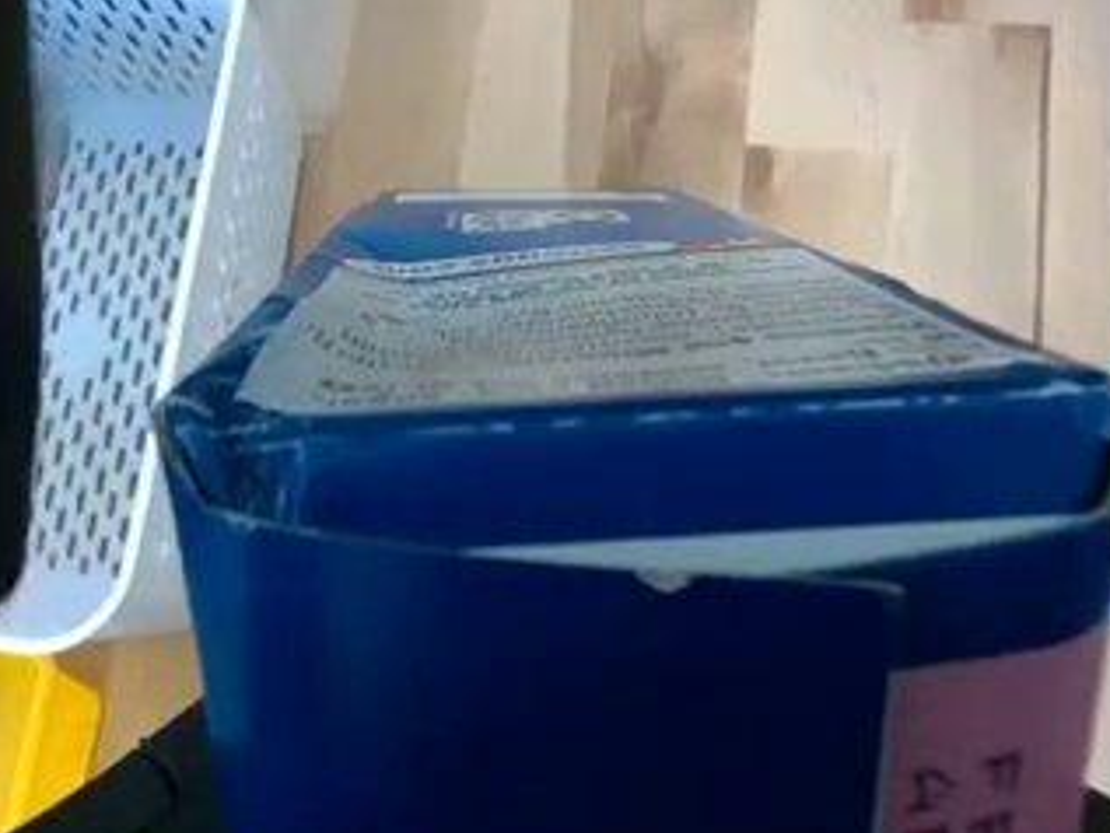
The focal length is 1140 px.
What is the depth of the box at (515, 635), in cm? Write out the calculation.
True span ≈ 3.9 cm
Opposite edges: (197, 635), (1108, 635)
Apparent span = 1108 − 197 = 911 px
Distance = focal length × true span ÷ apparent span = 1140 × 3.9 ÷ 911 = 4.9 cm
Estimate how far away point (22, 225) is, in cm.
6.3
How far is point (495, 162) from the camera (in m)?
0.363
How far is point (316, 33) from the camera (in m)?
0.384
